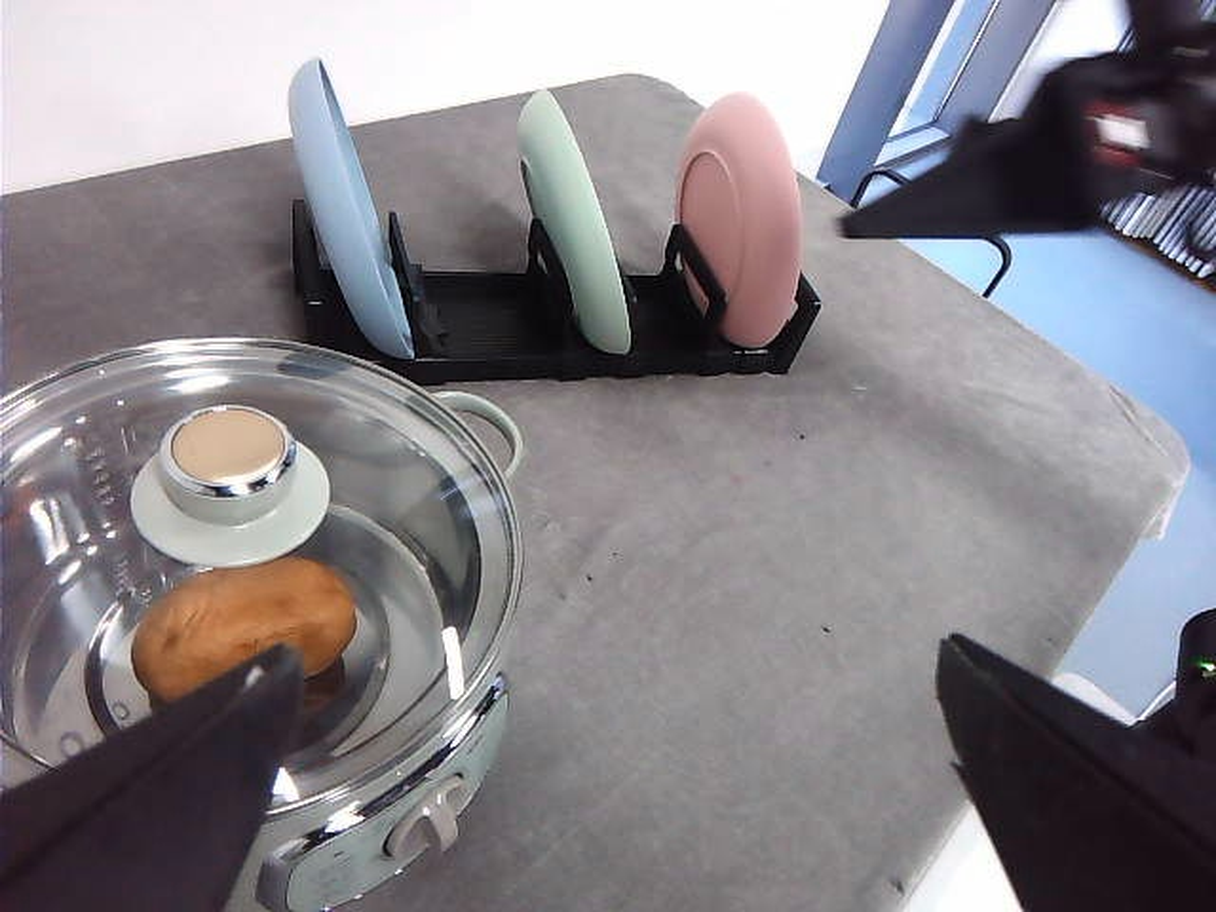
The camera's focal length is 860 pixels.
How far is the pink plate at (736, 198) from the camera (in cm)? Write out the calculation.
Actual size ~ 19.5 cm
Opposite edges: (739, 94), (739, 344)
Size in pixels = 344 - 94 = 250 px
Distance from the camera = focal length * actual size / size in pixels = 860 * 19.5 / 250 = 67.1 cm
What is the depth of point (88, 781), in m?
0.088
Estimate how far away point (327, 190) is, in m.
0.514
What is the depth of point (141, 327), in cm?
62.3
